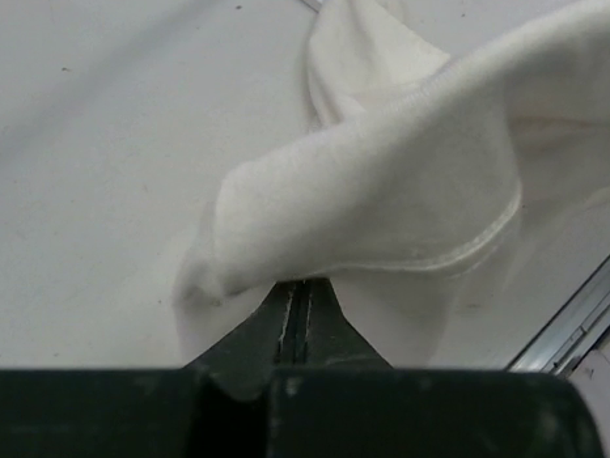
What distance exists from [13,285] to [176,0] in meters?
0.369

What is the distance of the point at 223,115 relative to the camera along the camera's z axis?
1.790 feet

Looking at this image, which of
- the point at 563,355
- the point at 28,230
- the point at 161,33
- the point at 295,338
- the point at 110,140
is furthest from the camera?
the point at 161,33

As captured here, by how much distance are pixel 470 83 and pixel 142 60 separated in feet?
1.767

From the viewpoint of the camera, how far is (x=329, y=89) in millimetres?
512

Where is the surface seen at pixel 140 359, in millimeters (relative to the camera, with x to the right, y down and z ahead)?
(-140, 111, 444)

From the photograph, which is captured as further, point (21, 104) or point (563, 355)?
point (21, 104)

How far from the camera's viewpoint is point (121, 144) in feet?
1.743

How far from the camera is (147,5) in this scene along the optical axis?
608mm

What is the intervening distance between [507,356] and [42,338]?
406 millimetres

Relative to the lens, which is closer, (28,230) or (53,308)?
(53,308)

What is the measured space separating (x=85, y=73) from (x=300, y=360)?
57.0cm

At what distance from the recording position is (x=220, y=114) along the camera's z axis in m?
0.546

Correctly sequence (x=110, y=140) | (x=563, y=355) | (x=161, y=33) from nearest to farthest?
(x=563, y=355)
(x=110, y=140)
(x=161, y=33)

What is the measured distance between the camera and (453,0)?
24.26 inches

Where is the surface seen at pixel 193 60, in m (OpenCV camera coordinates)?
(-0.124, -0.187, 0.575)

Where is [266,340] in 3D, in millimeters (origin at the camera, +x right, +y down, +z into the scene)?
(-7, 20, 93)

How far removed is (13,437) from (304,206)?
3.87 inches

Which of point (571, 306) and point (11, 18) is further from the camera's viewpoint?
point (11, 18)

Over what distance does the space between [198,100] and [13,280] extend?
9.89 inches

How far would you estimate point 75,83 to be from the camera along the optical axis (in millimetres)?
562

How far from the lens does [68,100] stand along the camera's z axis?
553 millimetres

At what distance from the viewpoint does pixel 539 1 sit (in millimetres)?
618
